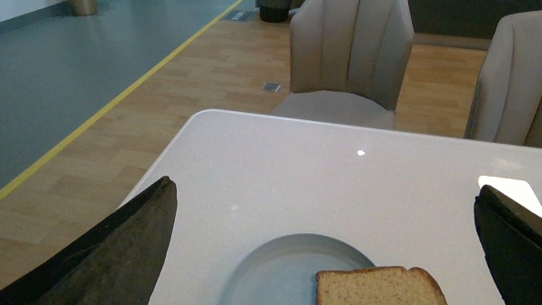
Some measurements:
(1) Relative to the gripper's current aim, how far over and up or down is the plate at pixel (273, 283) (millimeters)? Reply in plain English.
Solution: Move 30 millimeters to the left and 341 millimeters down.
(2) After going 94 millimeters forward, am I still short of the plate at pixel (273, 283)?
Solution: Yes.
